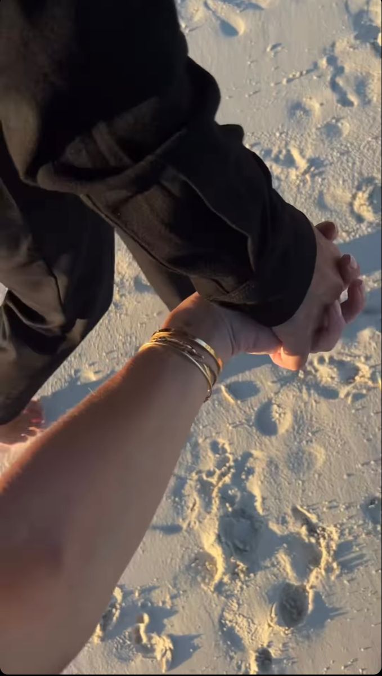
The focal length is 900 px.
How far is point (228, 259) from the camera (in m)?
0.646
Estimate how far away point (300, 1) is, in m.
1.109
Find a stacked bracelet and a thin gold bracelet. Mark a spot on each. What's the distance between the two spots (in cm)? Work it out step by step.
Stacked bracelet: pixel (189, 352), depth ≈ 74.3 cm
Thin gold bracelet: pixel (188, 356), depth ≈ 73.9 cm
Difference across the image ≈ 0.3 cm
Depth difference = 74.3 - 73.9 = 0.4 cm
Total distance = sqrt(difference across the image^2 + depth difference^2) = sqrt(0.3^2 + 0.4^2) = 0.5 cm
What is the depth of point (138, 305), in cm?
106.7
